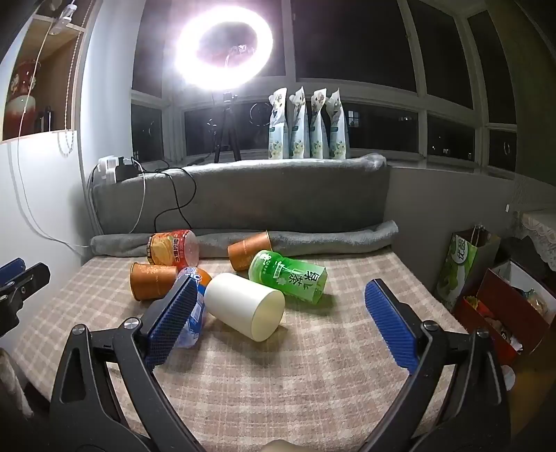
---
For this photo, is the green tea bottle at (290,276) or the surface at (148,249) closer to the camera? That would be the green tea bottle at (290,276).
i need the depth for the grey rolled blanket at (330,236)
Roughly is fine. The camera is 434 millimetres from the grey rolled blanket at (330,236).
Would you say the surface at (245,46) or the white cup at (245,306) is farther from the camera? The surface at (245,46) is the farther one.
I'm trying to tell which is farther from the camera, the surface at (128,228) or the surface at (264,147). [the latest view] Farther: the surface at (264,147)
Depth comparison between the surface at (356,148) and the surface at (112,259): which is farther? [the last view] The surface at (356,148) is more distant.
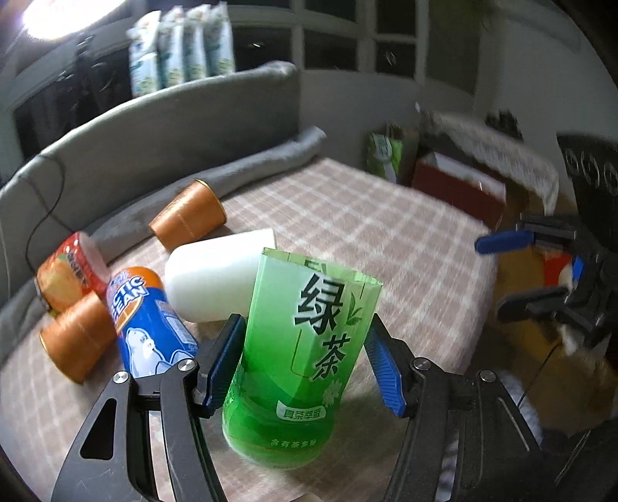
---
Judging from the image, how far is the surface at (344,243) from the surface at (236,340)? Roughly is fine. About 197 millimetres.
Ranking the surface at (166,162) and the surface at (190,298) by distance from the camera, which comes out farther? The surface at (166,162) is the more distant one.
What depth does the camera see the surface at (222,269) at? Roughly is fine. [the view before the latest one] I'd estimate 415 millimetres.
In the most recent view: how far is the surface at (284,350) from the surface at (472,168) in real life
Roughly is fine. ~858 millimetres
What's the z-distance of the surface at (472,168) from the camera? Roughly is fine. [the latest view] About 623 millimetres from the camera.
